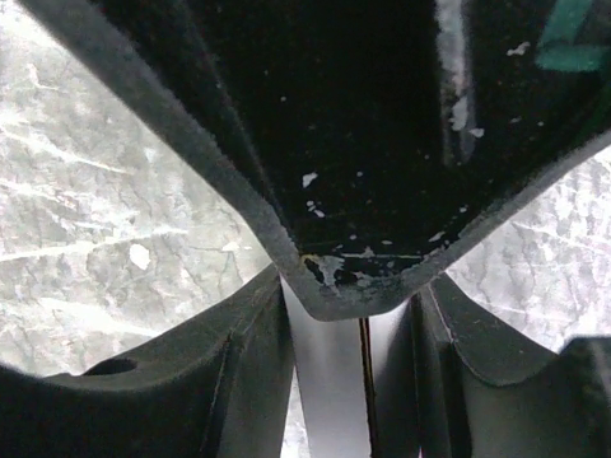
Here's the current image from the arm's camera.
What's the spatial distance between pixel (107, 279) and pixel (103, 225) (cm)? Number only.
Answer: 1.8
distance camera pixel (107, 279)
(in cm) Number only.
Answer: 19.0
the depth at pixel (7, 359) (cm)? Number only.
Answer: 19.4
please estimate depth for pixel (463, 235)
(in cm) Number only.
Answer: 7.0
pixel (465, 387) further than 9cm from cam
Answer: no
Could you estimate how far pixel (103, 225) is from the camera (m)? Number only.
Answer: 0.184
